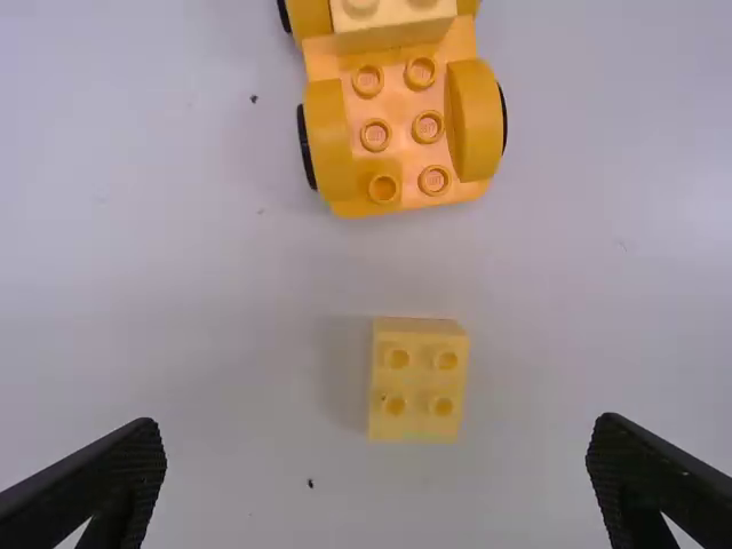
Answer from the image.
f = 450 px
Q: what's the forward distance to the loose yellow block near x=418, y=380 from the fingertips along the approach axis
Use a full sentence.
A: Projected onto the approach axis, the distance from the fingertips to the loose yellow block near x=418, y=380 comes to 0.048 m.
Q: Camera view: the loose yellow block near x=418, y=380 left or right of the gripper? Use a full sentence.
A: To bring the tool in line with the loose yellow block near x=418, y=380, nudge it right.
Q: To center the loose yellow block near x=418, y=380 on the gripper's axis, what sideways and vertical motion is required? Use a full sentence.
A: To center the loose yellow block near x=418, y=380 on the tool axis, the gripper moves 0.013 m to the right and 0.022 m down.
